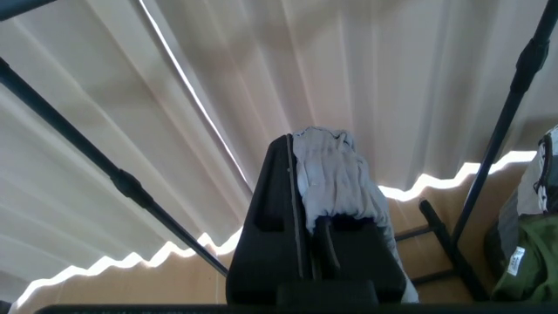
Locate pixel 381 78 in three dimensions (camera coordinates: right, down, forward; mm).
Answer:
(291, -214, 768)

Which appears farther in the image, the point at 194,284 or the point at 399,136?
the point at 194,284

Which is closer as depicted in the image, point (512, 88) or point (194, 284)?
point (512, 88)

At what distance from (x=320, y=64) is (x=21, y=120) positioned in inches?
31.04

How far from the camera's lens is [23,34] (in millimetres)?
560

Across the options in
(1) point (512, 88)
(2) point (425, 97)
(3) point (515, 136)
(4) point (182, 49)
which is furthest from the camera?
(3) point (515, 136)

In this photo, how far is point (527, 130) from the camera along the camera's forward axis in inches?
38.76

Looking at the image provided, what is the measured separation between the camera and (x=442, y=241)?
101.8 cm

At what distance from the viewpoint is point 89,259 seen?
4.335ft

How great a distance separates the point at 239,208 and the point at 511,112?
896 millimetres

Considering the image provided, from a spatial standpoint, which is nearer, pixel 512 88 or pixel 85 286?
pixel 512 88

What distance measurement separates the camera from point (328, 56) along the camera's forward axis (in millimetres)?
688

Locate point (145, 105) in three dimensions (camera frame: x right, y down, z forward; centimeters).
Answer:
(-34.0, -13.2, 73.5)

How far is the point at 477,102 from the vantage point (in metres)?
0.85

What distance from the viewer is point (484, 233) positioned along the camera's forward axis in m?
1.00

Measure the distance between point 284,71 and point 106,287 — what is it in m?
1.32

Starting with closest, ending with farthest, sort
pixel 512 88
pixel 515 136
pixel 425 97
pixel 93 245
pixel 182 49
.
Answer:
1. pixel 512 88
2. pixel 182 49
3. pixel 425 97
4. pixel 515 136
5. pixel 93 245

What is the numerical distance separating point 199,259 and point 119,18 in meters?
1.02

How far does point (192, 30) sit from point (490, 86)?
2.752ft

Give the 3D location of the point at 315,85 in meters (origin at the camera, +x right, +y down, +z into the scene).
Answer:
(0.108, -0.193, 0.762)

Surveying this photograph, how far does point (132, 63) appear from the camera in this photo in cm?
66.5

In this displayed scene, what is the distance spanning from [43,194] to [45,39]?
0.61 m

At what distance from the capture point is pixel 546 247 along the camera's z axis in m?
0.53
